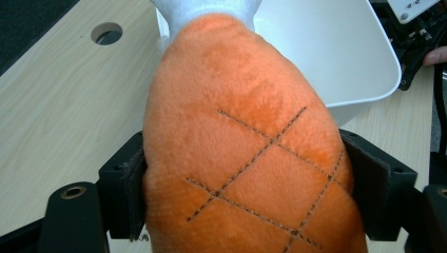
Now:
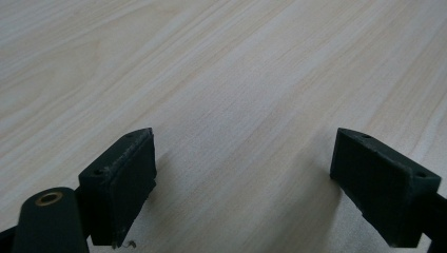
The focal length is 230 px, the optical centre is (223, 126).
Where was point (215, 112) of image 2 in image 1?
out of view
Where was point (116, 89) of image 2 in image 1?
out of view
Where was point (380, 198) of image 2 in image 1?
on the gripper
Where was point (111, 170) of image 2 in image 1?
on the gripper
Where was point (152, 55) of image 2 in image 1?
out of view
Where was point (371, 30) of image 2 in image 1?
out of view
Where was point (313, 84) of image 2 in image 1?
out of view
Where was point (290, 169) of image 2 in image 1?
out of view
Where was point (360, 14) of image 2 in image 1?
out of view
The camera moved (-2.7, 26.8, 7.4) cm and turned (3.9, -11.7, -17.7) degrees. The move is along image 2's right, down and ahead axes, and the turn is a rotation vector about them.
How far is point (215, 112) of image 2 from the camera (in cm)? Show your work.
Match in image 1: out of view, so can't triangulate
Estimated depth ≈ 12.2 cm
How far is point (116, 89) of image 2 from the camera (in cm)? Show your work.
Match in image 1: out of view, so can't triangulate
Estimated depth ≈ 12.8 cm
